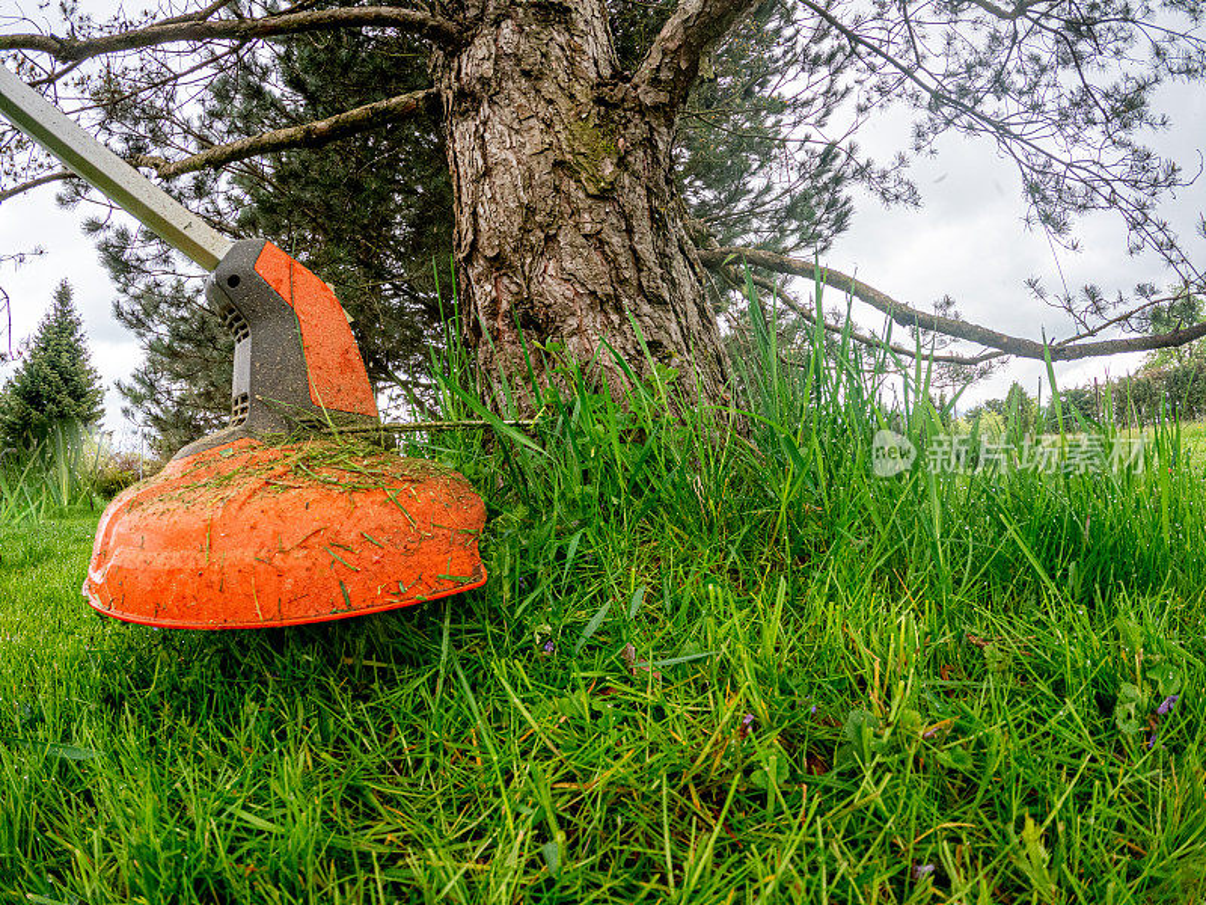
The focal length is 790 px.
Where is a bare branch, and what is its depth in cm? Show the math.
Position in the image: (299, 133)
Edges: (133, 163), (437, 100)
Apparent span = √((437 - 133)² + (163 - 100)²) = 310 px
Real span ≈ 50.0 cm
Distance from the camera = focal length · real span / apparent span = 790 · 50.0 / 310 = 127.4 cm
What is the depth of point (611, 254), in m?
1.002
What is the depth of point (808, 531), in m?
0.779
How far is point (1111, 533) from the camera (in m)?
0.806
